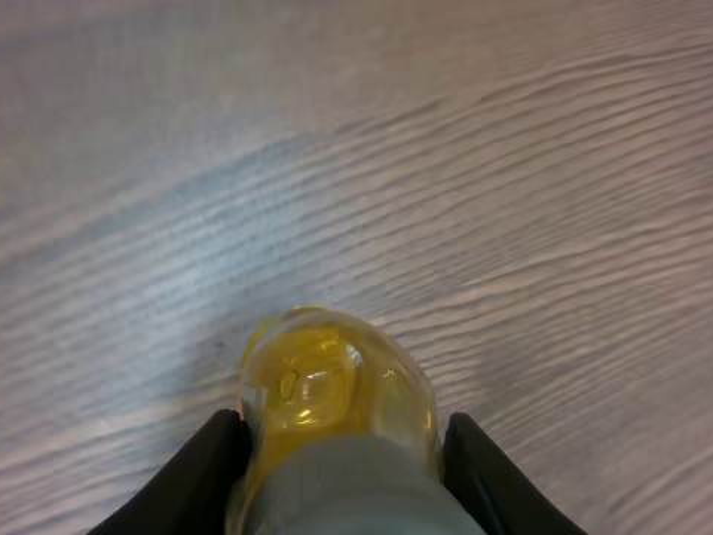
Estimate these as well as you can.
Q1. What's the distance between the spot at pixel (60, 144) and the spot at pixel (152, 192)? I need it in cm.
A1. about 5.5 cm

Q2. For this image, is the camera closer to the spot at pixel (669, 238) or not, when compared with the spot at pixel (251, 207)?
A2. no

Q3. Camera-to-spot at pixel (103, 434) range? I need it in cm.
A3. about 24.5 cm

Q4. depth from camera for the spot at pixel (492, 152)
I need it in cm.
A4. about 32.8 cm

Q5. Could you estimate how far the spot at pixel (152, 192) is from the camera? I need it in cm.
A5. about 26.7 cm

Q6. please estimate depth for the spot at pixel (355, 228)
I need it in cm.
A6. about 29.6 cm

Q7. What's the camera depth reading for the spot at pixel (60, 144)? I need it in cm.
A7. about 25.7 cm

Q8. Find the real distance, not the image one, between the spot at pixel (492, 152) and the spot at pixel (103, 434). I need it in cm.
A8. about 28.9 cm

